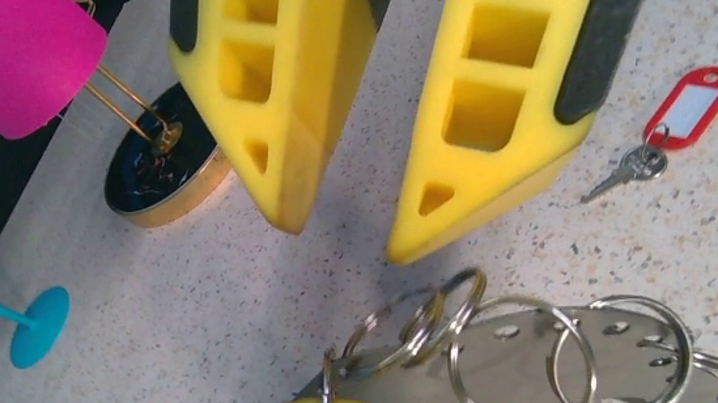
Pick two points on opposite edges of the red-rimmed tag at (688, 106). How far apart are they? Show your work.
Actual size ≈ 2.3 cm
Opposite edges: (671, 93), (710, 122)
Size in pixels = √((710 − 671)² + (122 − 93)²) = 49 px
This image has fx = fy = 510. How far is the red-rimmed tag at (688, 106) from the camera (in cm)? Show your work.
Depth = focal length × actual size / size in pixels = 510 × 2.3 / 49 = 23.9 cm
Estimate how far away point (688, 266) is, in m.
0.202
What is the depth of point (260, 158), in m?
0.092
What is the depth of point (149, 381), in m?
0.336
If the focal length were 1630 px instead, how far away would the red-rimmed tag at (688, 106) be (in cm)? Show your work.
Depth = focal length × actual size / size in pixels = 1630 × 2.3 / 49 = 76.5 cm
